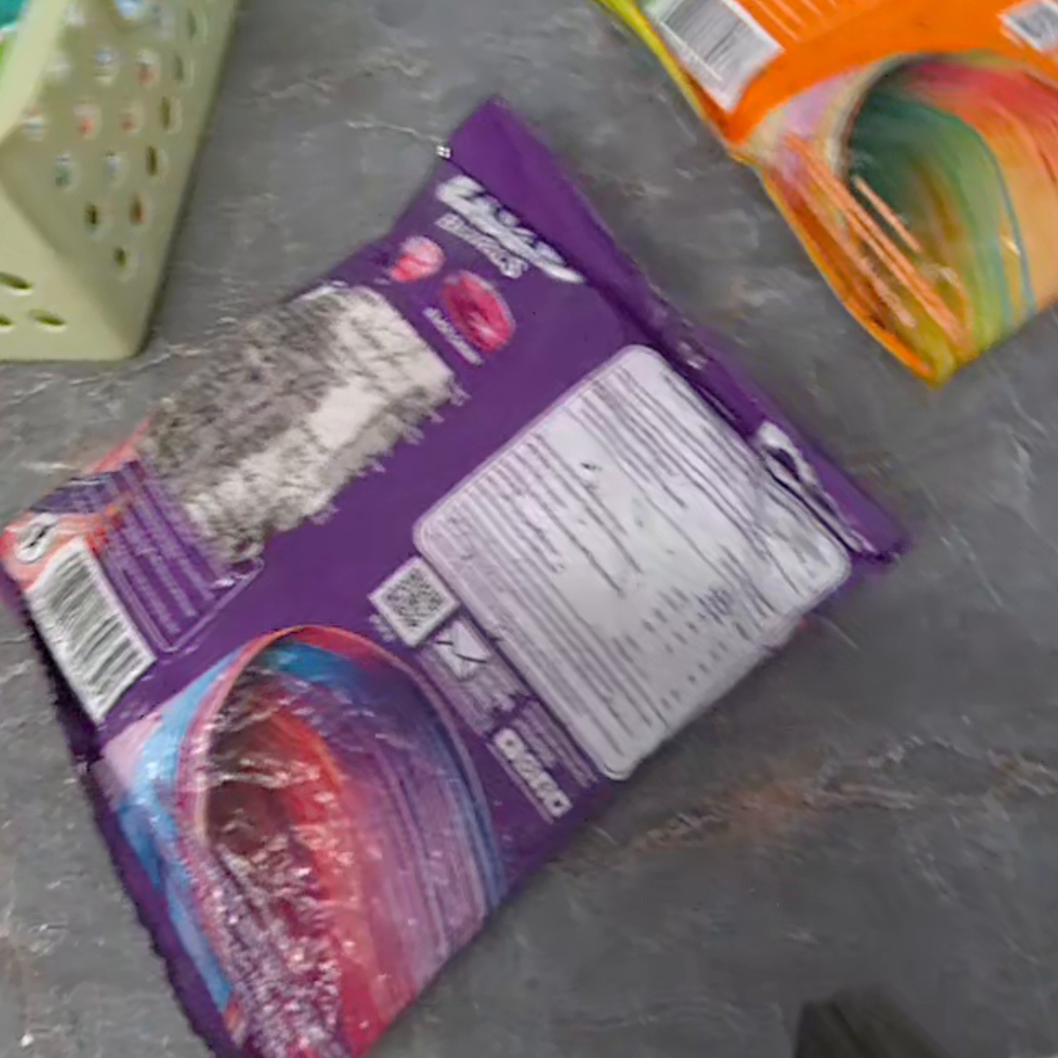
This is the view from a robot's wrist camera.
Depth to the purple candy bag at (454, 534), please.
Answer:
Looks like 22cm.
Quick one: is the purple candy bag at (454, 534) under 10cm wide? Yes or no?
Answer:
No.
